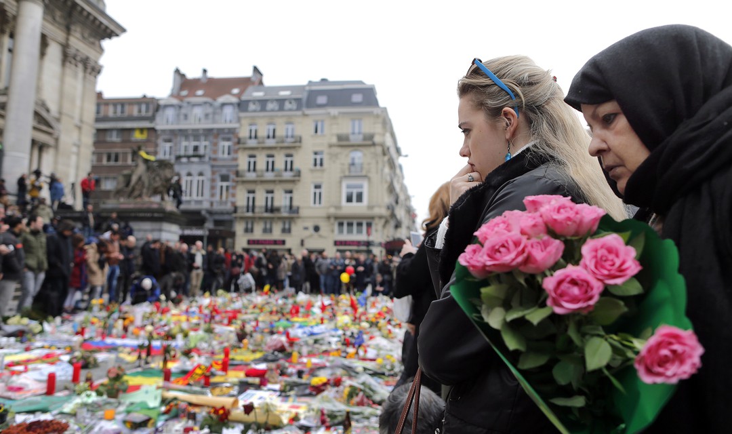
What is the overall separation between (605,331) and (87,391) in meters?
5.13

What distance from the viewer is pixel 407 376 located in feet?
12.6

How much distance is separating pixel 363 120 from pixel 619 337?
48.6 metres

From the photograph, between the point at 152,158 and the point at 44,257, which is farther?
the point at 152,158

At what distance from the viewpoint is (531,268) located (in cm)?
106

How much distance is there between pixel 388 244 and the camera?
38.3m

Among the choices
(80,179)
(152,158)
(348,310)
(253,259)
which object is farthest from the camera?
(80,179)

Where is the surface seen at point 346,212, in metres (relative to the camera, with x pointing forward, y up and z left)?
(46.94, 0.41, 1.88)

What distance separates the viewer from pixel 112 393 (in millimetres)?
4781

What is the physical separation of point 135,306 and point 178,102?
47339mm

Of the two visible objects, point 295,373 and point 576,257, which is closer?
point 576,257

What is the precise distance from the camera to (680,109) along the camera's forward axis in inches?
47.5

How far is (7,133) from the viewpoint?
826 inches

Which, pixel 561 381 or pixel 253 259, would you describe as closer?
pixel 561 381

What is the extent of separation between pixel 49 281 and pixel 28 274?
457mm

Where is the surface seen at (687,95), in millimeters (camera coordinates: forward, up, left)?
(1211, 293, -780)

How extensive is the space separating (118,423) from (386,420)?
278 centimetres

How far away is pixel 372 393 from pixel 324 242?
42.3 meters

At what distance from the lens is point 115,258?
1230 centimetres

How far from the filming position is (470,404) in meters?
1.42

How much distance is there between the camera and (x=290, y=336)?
8250 mm

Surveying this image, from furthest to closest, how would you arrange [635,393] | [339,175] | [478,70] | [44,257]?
1. [339,175]
2. [44,257]
3. [478,70]
4. [635,393]

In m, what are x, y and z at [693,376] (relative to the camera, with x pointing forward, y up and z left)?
(1.08, -0.35, -0.71)
